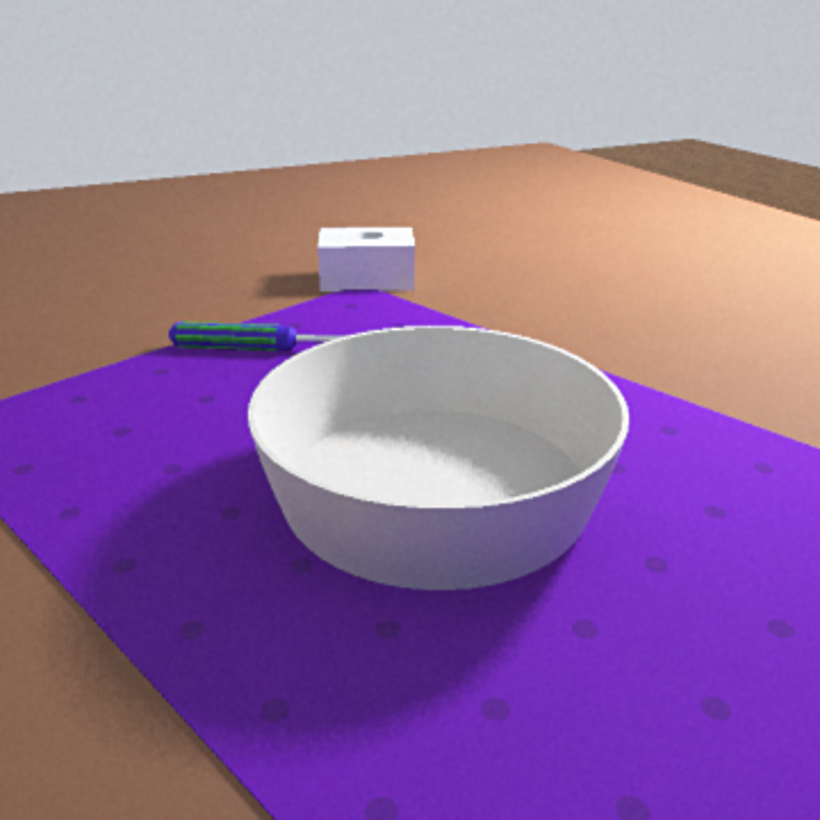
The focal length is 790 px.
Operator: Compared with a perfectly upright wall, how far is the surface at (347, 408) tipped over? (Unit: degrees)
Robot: Roughly 16 deg
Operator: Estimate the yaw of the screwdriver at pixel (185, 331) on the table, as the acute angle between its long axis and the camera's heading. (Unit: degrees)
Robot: Roughly 85 deg
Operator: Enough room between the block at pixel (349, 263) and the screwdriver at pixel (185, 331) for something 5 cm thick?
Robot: Yes
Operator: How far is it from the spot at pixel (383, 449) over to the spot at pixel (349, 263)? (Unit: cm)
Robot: Roughly 21 cm
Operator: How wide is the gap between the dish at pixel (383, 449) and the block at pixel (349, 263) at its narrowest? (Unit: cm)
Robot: Roughly 16 cm
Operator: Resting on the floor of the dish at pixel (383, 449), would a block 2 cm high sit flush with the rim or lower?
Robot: Yes
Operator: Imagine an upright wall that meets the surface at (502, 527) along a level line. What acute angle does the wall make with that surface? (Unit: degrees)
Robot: Roughly 11 deg
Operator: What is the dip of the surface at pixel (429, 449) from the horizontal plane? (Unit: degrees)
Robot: Roughly 0 deg
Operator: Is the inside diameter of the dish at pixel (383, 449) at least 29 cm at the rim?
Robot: No
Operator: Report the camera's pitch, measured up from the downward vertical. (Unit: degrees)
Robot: Roughly 61 deg
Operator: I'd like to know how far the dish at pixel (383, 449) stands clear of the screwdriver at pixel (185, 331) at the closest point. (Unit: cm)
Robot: Roughly 6 cm
